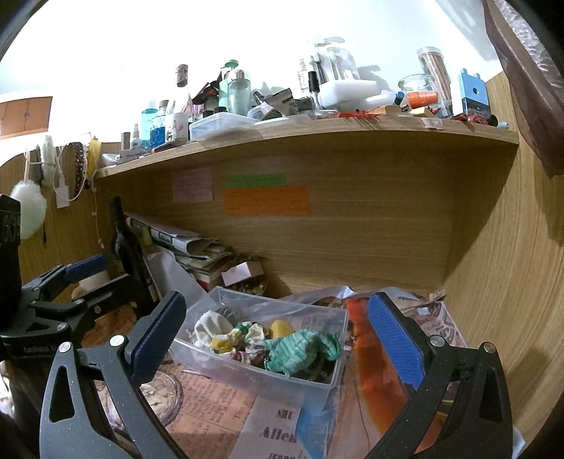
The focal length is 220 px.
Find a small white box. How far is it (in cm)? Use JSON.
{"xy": [247, 270], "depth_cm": 45.4}
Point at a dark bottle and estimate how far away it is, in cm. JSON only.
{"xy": [126, 247], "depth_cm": 37.4}
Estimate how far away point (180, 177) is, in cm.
53.5
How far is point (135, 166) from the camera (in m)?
0.30
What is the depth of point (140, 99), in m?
0.53
